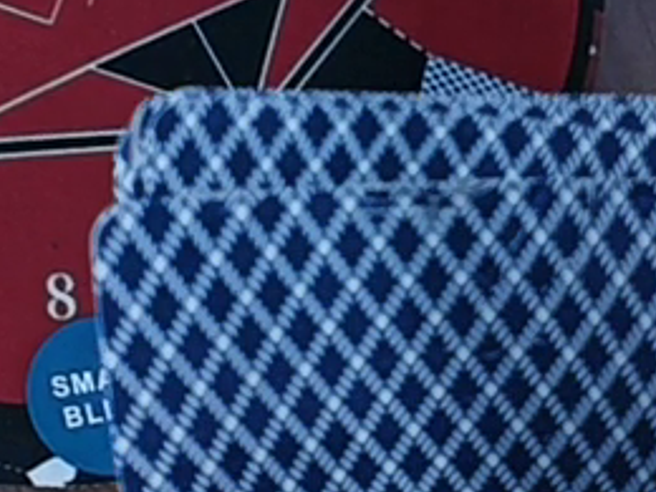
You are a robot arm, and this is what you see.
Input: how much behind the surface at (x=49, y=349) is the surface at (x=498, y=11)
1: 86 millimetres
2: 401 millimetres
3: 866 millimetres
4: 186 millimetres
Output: 1
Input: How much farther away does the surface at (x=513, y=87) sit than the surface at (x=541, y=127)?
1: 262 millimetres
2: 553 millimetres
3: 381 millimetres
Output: 1
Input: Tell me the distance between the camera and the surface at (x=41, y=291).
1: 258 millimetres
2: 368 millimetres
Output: 1
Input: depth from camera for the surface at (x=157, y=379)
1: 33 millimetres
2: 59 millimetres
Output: 2
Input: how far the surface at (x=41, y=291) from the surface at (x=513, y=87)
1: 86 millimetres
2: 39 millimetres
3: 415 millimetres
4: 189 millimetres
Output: 4
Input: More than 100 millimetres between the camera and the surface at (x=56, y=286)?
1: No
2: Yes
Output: 2
